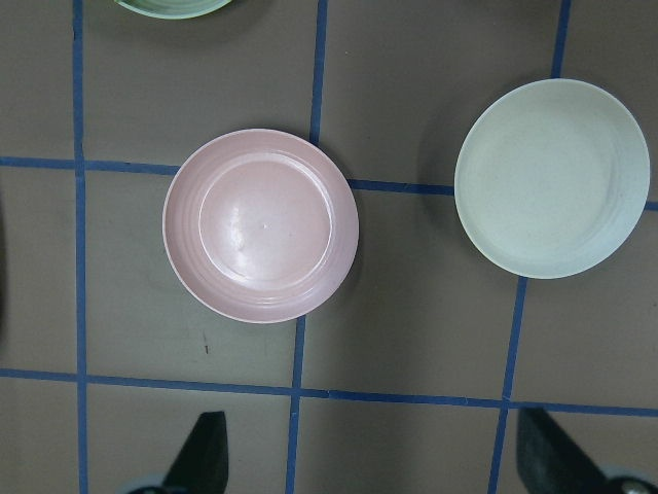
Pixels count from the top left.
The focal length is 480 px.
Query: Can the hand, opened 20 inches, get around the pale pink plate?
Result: Yes.
